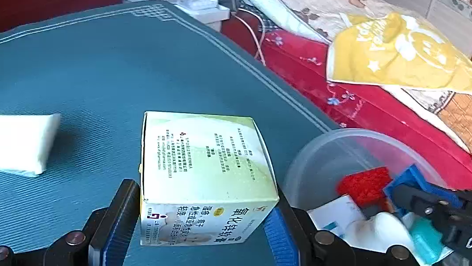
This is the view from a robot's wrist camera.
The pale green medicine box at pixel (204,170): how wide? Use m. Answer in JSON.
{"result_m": 0.049}
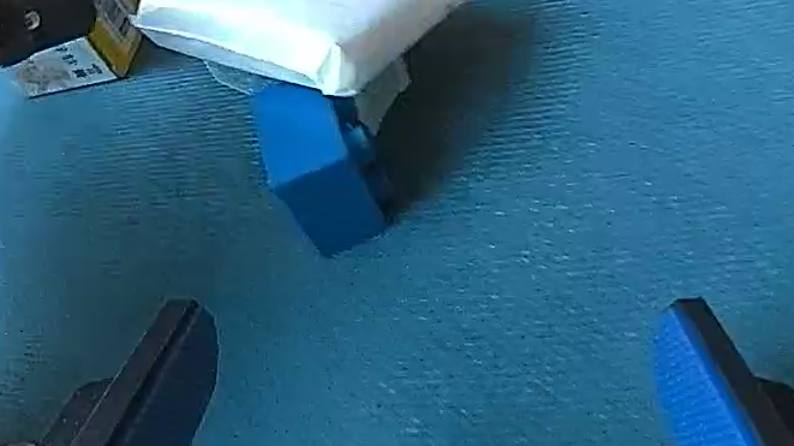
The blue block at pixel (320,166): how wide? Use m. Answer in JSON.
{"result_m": 0.026}
